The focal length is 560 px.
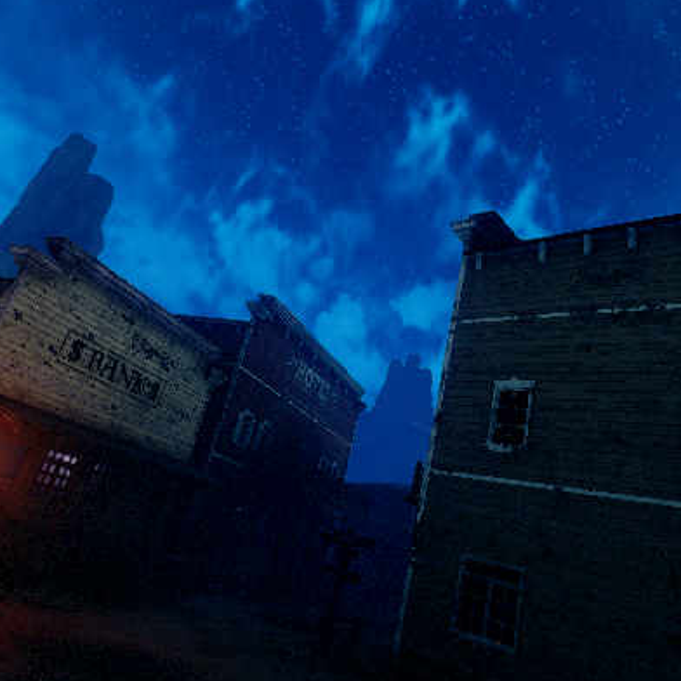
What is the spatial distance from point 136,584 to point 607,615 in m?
12.9

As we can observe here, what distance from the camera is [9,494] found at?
1596 cm

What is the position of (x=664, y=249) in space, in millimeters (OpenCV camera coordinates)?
(7179, -2052, 12308)

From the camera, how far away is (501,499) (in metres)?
12.5

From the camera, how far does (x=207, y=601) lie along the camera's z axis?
65.2 feet

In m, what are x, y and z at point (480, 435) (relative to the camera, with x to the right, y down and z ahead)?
(3.30, 2.20, 13.45)

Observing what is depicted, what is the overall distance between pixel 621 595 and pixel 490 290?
7.43 meters

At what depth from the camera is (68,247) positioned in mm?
16191

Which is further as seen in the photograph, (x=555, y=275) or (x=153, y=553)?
(x=153, y=553)

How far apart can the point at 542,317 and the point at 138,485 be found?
15.2 m

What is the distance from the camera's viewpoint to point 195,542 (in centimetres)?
2419

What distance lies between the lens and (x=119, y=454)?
54.5 feet

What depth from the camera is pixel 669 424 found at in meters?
11.0

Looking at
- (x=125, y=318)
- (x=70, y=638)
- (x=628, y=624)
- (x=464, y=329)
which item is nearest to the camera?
(x=628, y=624)

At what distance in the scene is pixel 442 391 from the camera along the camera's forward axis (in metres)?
14.6

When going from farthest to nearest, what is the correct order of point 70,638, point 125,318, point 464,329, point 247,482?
point 247,482, point 125,318, point 464,329, point 70,638

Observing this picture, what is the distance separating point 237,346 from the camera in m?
26.1

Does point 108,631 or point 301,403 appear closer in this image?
point 108,631

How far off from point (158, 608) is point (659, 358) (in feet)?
47.7

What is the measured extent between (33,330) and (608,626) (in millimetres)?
15588

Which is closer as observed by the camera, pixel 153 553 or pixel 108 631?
pixel 108 631

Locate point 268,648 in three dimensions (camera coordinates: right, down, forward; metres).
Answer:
(-1.90, 7.99, 15.17)

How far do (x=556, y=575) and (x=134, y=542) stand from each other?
1525 cm
